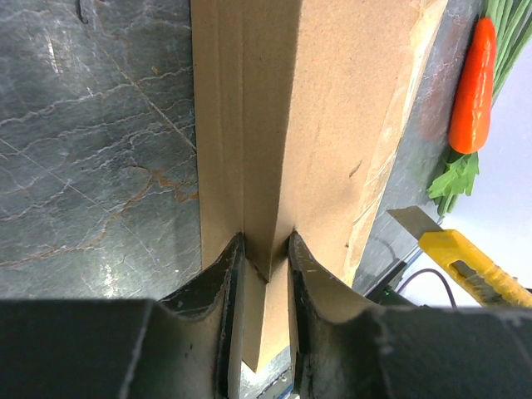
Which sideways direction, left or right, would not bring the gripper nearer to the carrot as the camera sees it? left
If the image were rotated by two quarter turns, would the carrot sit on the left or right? left
